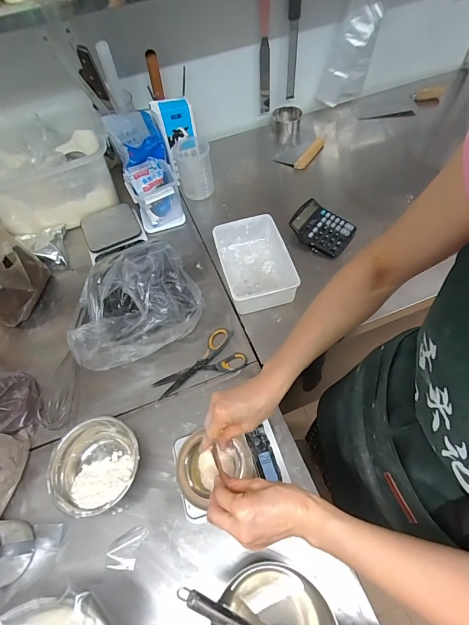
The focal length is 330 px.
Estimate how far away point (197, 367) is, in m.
0.669
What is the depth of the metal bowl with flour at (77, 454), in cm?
56.5
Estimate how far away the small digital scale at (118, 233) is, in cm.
86.4
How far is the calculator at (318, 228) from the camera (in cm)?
83.0
